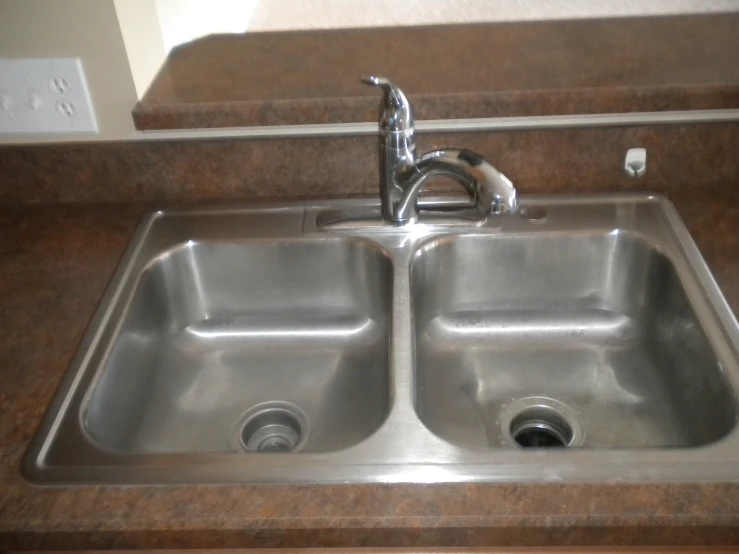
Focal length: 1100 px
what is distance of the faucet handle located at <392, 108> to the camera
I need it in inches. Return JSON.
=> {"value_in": 54.1}
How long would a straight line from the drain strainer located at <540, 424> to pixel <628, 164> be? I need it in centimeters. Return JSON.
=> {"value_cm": 39.3}
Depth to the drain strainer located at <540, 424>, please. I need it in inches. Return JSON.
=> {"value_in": 55.9}
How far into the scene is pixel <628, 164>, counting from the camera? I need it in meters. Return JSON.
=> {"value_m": 1.533}
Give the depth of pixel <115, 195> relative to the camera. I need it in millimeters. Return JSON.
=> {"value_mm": 1581}
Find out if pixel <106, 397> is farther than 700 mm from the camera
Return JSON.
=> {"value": true}
